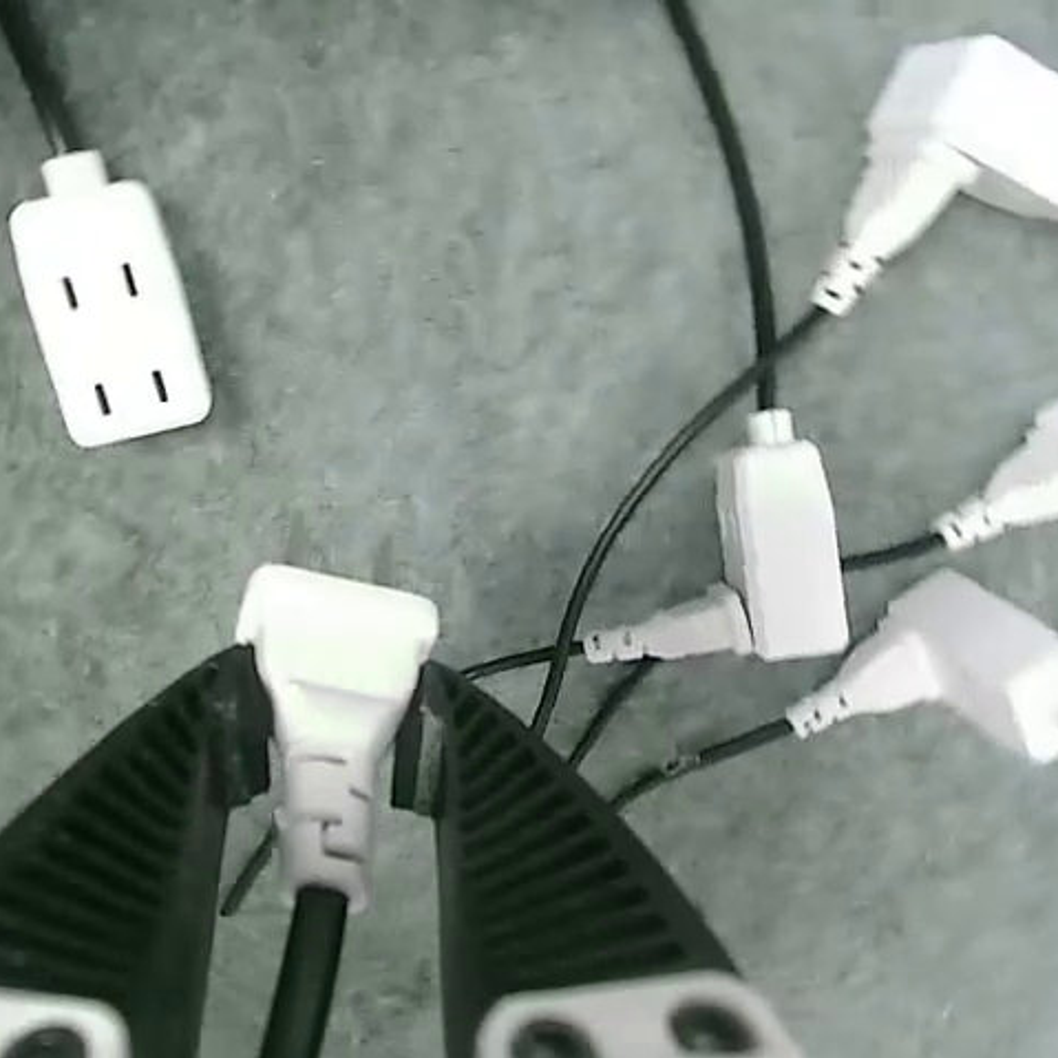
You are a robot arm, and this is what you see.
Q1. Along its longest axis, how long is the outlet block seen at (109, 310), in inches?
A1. 2.2 inches, roughly.

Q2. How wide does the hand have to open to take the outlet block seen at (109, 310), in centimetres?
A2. Around 3.0 centimetres across.

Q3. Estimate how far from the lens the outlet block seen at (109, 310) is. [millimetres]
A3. The outlet block seen at (109, 310) sits about 200 millimetres away.

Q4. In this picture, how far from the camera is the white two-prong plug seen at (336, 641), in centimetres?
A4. Looks like 12.7 centimetres.

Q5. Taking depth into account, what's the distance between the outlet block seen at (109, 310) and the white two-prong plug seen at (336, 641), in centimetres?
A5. It comes to 10.6 centimetres.

